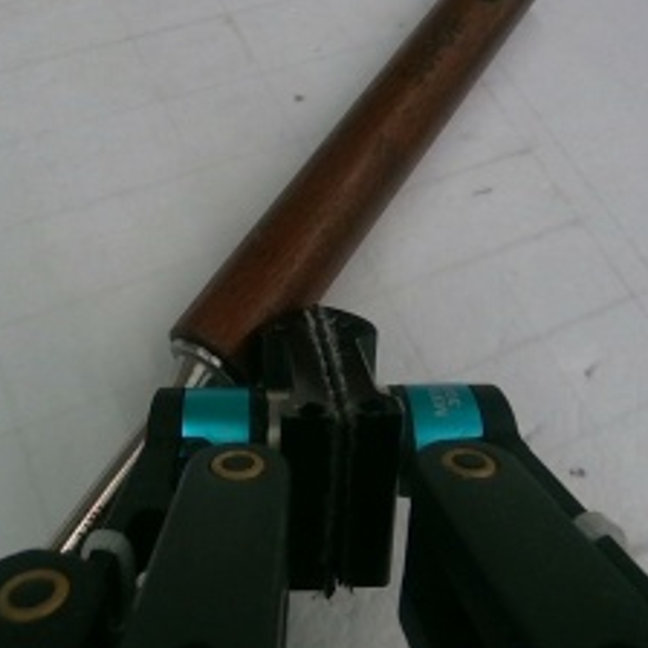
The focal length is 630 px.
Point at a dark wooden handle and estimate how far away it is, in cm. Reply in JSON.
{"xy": [282, 270], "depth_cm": 9.0}
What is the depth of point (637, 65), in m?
0.149
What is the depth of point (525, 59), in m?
0.147
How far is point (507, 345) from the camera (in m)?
0.117
